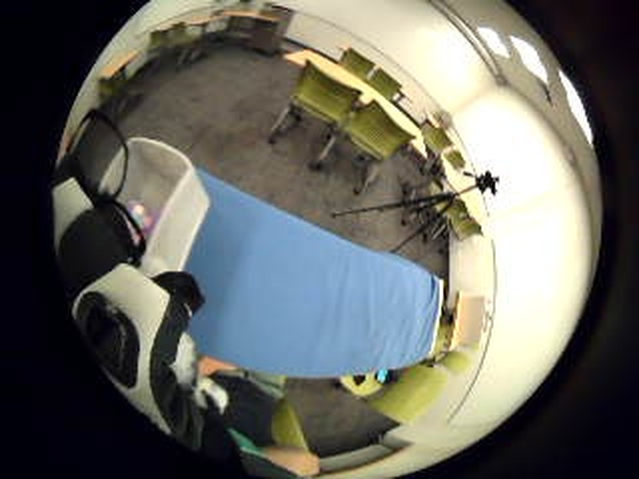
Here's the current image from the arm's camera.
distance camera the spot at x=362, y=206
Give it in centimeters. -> Roughly 147.8 cm from the viewpoint.
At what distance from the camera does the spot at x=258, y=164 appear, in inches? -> About 46.3 in.
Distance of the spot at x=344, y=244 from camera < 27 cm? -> nope
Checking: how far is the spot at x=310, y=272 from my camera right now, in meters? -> Roughly 0.418 m.
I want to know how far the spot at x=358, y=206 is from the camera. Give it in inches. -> The depth is 57.4 in.
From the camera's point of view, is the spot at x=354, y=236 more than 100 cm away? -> yep
